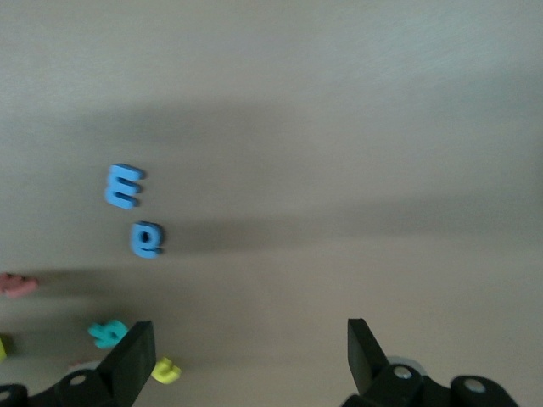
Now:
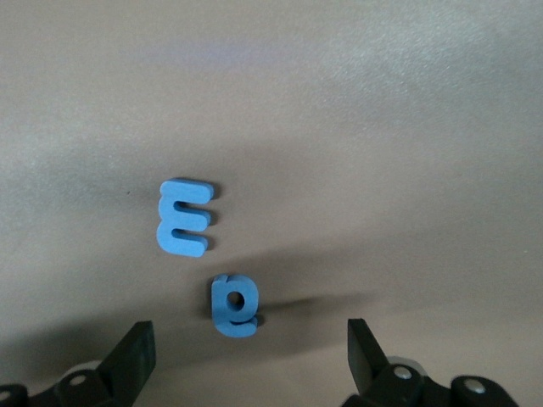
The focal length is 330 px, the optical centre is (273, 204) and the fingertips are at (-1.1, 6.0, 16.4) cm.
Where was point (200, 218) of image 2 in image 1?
[132, 188]
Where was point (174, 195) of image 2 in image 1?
[117, 173]
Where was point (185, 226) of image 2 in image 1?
[121, 191]
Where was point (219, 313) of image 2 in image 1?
[133, 241]
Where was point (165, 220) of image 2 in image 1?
[110, 186]
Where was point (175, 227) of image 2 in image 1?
[115, 190]
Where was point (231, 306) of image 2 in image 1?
[142, 239]
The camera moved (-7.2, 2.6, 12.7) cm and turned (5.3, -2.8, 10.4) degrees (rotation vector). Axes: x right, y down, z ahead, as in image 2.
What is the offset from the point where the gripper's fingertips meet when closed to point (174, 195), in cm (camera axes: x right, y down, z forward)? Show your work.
Same point in image 1: (117, 173)
Lens distortion: small, but there's too little parallax to triangulate reliably
Depth ≈ 15.3 cm
Right of the camera = (x − centre x) × depth / focal length = (174 − 273) × 15.3 / 330 = -4.6 cm
Down from the camera = (y − centre y) × depth / focal length = (195 − 204) × 15.3 / 330 = -0.4 cm
From the fingertips = (right, down, depth) − fingertips = (-4.6, -0.4, 15.3) − (-1.1, 6.0, 16.4) = (-3.5, -6.4, -1.1) cm
Between the fingers? no
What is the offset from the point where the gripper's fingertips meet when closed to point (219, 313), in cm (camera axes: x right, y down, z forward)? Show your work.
Same point in image 1: (133, 241)
Lens distortion: small
Corrected for the turn = (133, 241) rotated by (-5.3, 2.8, -10.4) degrees = (161, 295)
Disparity in x = 161 − 219 = -58 px
Pixels from centre = 161 − 273 = -112 px
Depth = (focal length × move right − pixels from centre × move ahead) / disparity = (330 × (-7.2) − (-112) × 12.7) / (-58) = (-2376 − (-1422.4)) / (-58) = -953.6 / (-58) = 16.4 cm
Right of the camera = (x − centre x) × depth / focal length = (219 − 273) × 16.4 / 330 = -2.7 cm
Down from the camera = (y − centre y) × depth / focal length = (313 − 204) × 16.4 / 330 = 5.4 cm
From the fingertips = (right, down, depth) − fingertips = (-2.7, 5.4, 16.4) − (-1.1, 6.0, 16.4) = (-1.6, -0.6, 0.0) cm
Between the fingers? yes
